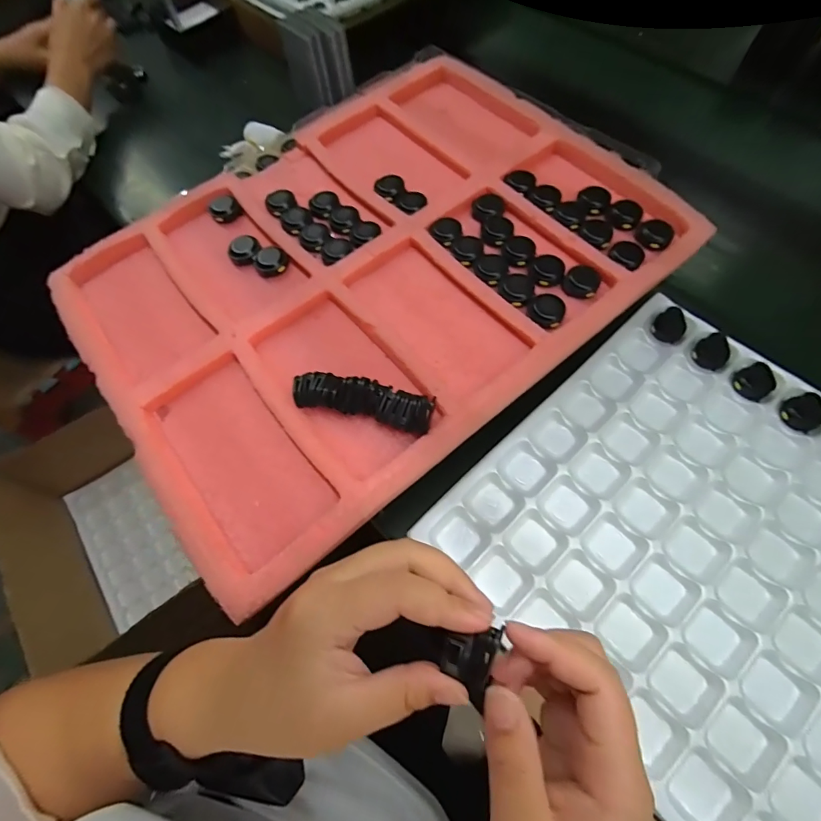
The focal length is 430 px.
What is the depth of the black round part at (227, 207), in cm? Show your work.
Edge pixels: (212, 218), (237, 201)
True size ≈ 3.0 cm
Apparent size = sqrt((237 - 212)^2 + (218 - 201)^2) = 30 px
Depth = focal length * true size / apparent size = 430 * 3.0 / 30 = 43.0 cm
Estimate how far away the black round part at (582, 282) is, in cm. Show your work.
Edge pixels: (562, 282), (601, 282)
True size ≈ 3.4 cm
Apparent size = 601 - 562 = 39 px
Depth = focal length * true size / apparent size = 430 * 3.4 / 39 = 37.5 cm
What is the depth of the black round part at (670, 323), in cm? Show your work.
Edge pixels: (671, 306), (671, 345)
True size ≈ 3.9 cm
Apparent size = 345 - 306 = 39 px
Depth = focal length * true size / apparent size = 430 * 3.9 / 39 = 43.0 cm
